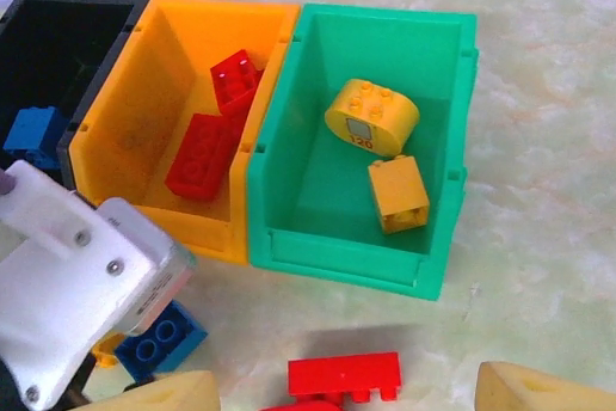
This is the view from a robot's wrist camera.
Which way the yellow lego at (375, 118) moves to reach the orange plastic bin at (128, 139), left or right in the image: left.
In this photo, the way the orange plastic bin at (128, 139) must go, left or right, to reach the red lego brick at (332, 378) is right.
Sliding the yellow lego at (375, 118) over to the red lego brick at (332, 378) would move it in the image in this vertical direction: down.
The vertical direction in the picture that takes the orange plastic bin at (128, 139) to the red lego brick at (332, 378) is down.
